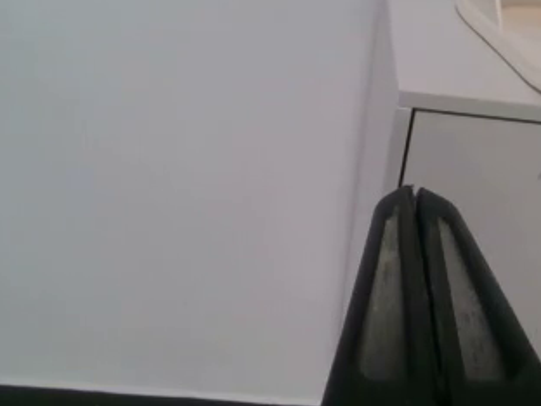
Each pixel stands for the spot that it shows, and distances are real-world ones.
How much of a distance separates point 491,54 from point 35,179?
60.6cm

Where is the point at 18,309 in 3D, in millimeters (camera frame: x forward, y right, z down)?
(912, -376, 163)

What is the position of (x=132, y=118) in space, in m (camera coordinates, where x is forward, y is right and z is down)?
(0.712, -0.161, -0.100)

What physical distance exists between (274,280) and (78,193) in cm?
28.3

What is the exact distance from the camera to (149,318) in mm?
893

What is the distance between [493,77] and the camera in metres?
0.34

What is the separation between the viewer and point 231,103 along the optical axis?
0.68 meters

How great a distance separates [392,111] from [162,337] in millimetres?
680

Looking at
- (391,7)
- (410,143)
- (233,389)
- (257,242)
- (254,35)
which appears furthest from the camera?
(233,389)

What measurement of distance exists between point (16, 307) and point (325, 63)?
1.990 feet

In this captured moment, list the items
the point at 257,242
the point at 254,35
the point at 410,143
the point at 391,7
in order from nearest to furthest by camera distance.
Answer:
the point at 410,143 → the point at 391,7 → the point at 254,35 → the point at 257,242

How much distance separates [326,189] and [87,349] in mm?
495

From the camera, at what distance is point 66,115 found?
72.1cm

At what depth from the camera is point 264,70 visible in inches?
25.87

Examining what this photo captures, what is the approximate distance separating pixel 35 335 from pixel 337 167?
56.7cm

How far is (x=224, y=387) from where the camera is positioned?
970 millimetres

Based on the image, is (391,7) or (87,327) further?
(87,327)

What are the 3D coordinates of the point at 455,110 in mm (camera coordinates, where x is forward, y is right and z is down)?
(325, 110, -56)

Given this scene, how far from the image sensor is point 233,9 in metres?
0.63

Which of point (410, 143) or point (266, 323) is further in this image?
point (266, 323)

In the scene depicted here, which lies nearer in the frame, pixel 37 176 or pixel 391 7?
pixel 391 7

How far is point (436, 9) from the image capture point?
456mm

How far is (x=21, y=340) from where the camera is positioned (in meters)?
0.95
